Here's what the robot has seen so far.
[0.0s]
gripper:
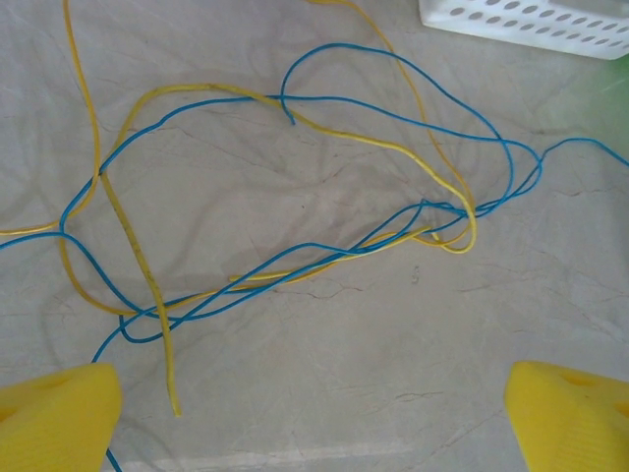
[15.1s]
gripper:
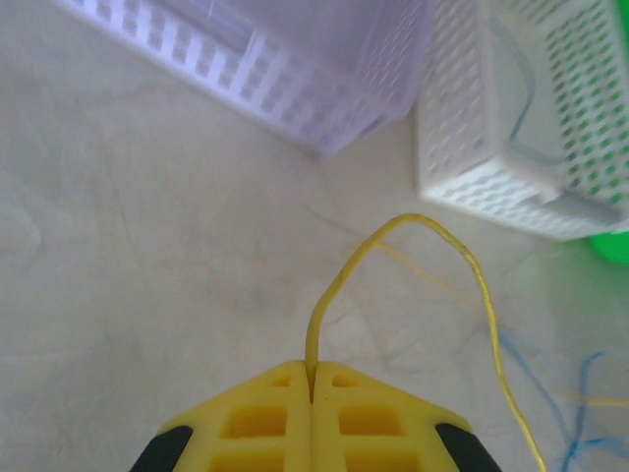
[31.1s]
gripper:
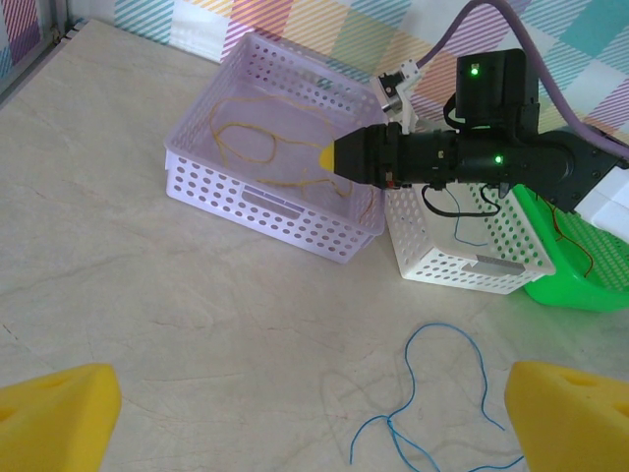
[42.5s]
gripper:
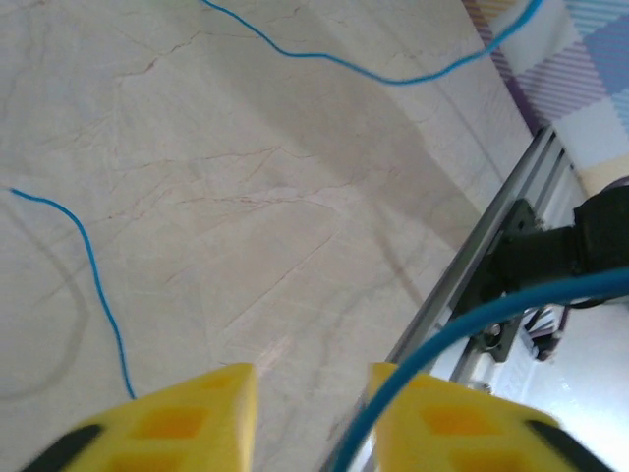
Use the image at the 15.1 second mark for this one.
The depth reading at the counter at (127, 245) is 8.3 inches.
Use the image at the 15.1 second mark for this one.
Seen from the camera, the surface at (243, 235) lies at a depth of 9.5 inches.
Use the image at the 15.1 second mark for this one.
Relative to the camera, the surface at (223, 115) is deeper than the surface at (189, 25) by 2.2 inches.
